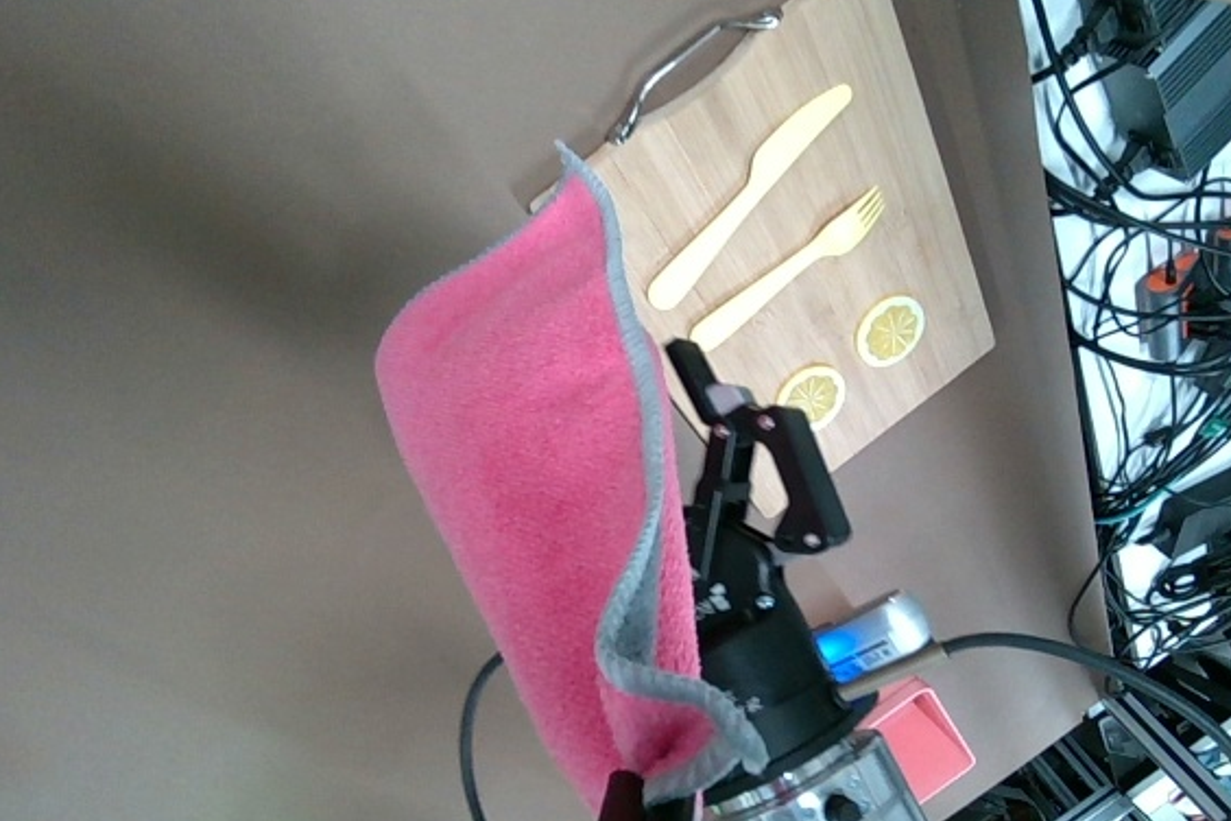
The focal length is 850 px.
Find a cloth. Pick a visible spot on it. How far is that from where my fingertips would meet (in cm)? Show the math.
Where the fingertips would meet: pixel (649, 820), depth ≈ 16.4 cm
Cloth: pixel (529, 413), depth ≈ 17.6 cm
Forward = object depth - fingertip depth = 17.6 - 16.4 = 1.2 cm
Right of the fingertips ≈ -2.6 cm
Down from the fingertips ≈ -8.0 cm
Distance = √(forward² + right² + down²) = √(1.2² + (-2.6)² + (-8.0)²) = 8.5 cm
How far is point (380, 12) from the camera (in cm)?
40.3
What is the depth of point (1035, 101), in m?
0.60
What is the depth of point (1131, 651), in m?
1.39
